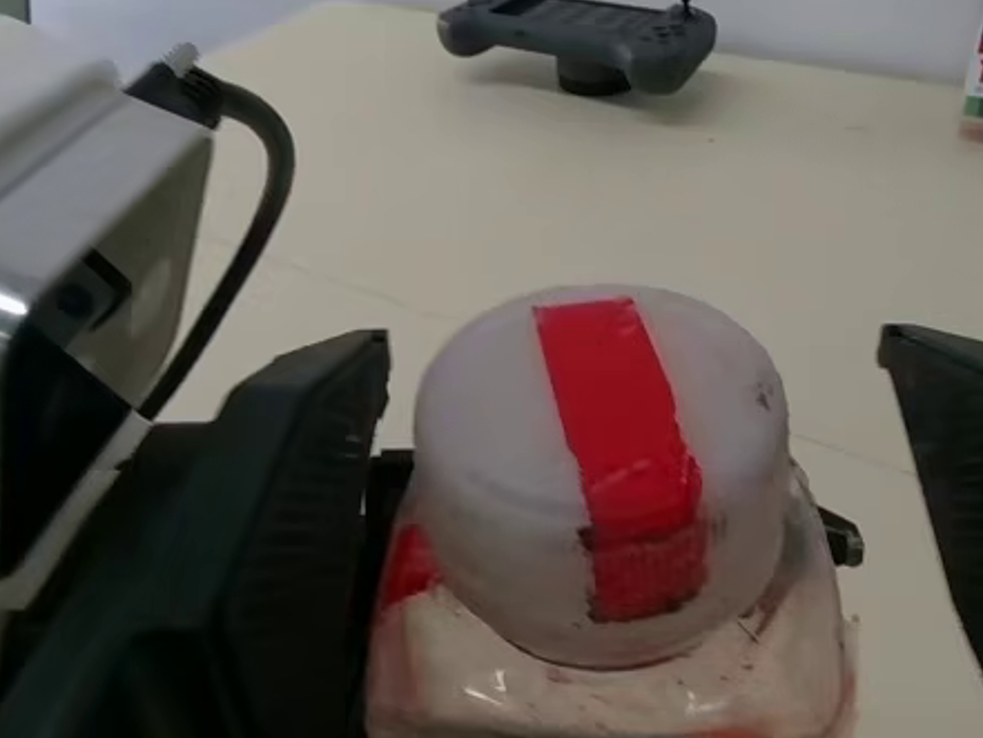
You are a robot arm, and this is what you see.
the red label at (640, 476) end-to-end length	0.033 meters
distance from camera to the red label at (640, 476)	0.077 meters
